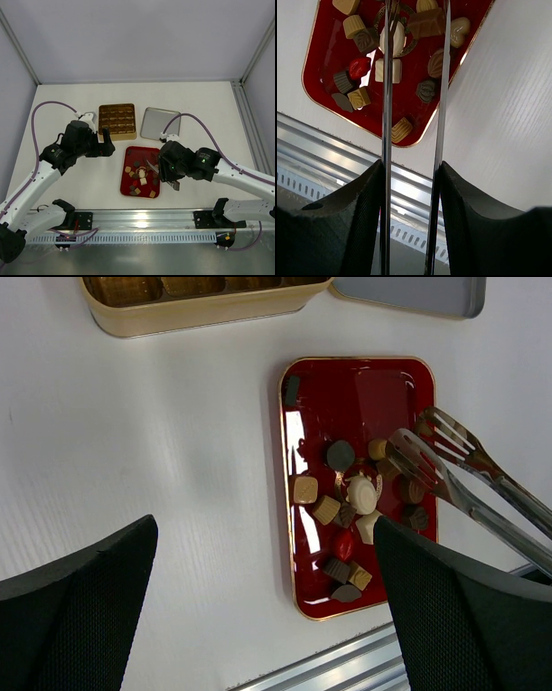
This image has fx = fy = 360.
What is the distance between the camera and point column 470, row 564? approximately 9.3 cm
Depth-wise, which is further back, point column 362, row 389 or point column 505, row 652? point column 362, row 389
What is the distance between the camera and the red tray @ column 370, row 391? approximately 34.5 cm
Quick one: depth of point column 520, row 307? approximately 40.4 cm
